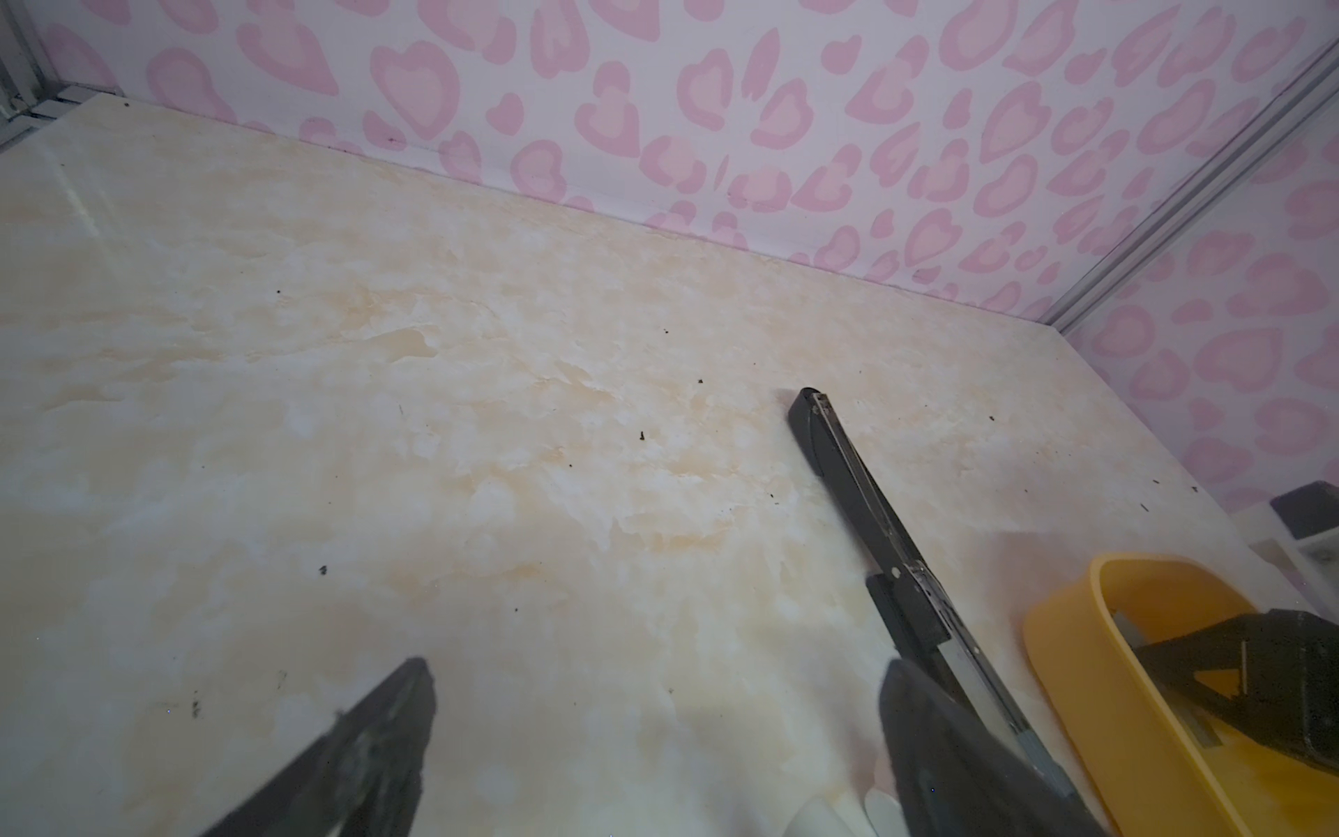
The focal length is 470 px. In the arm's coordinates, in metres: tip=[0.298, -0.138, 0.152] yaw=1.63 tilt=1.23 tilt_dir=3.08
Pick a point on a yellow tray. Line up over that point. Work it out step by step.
Yellow tray: pixel (1183, 789)
Going straight down, the gripper lands at: (539, 791)
Error right in the picture ≈ 0.301 m
Error up in the picture ≈ 0.001 m
Picture right, in the arm's axes = (cos(yaw), sin(yaw)) = (cos(1.63), sin(1.63)) = (-0.059, 0.998)
Picture up, in the arm's axes = (-sin(yaw), cos(yaw)) = (-0.998, -0.059)
Move = error right × picture right + error up × picture up = 0.301 × (-0.059, 0.998) + 0.001 × (-0.998, -0.059) = (-0.019, 0.300) m
New position = tip + move = (0.298, -0.138) + (-0.019, 0.300) = (0.279, 0.162) m
Distance to move = √((-0.019)² + 0.300²) = 0.301 m
Lined up before the move (within 0.02 m)? 0.301 ≥ 0.02, so no
